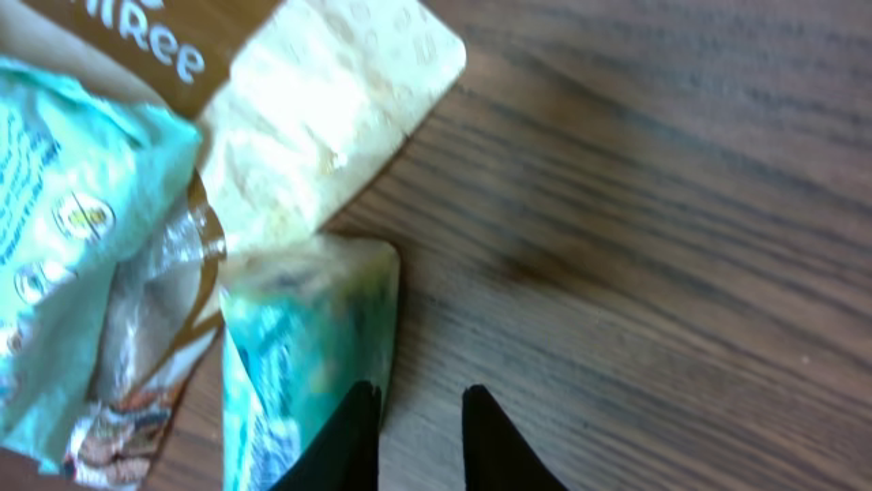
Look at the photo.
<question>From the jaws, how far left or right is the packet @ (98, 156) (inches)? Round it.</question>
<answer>Left: 3 inches</answer>
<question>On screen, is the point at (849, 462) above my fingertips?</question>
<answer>No</answer>
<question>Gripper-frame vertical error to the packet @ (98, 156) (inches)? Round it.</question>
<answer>Up: 2 inches</answer>
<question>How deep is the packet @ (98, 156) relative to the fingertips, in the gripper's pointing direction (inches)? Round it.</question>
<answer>Approximately 1 inch</answer>
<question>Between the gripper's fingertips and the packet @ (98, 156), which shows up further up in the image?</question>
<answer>The packet @ (98, 156)</answer>
